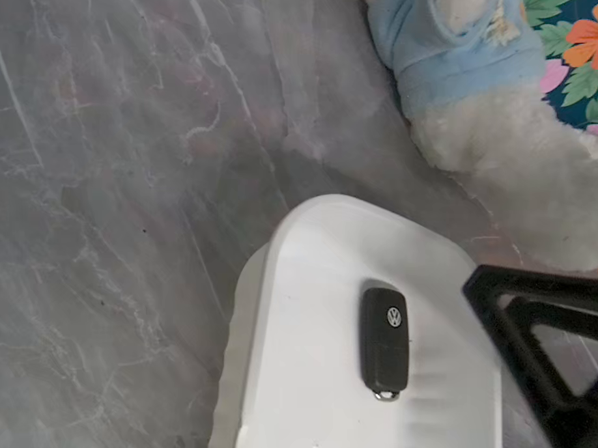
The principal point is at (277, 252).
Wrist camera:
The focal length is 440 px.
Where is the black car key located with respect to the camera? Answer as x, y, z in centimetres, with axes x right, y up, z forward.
(8.2, -4.9, 28.5)
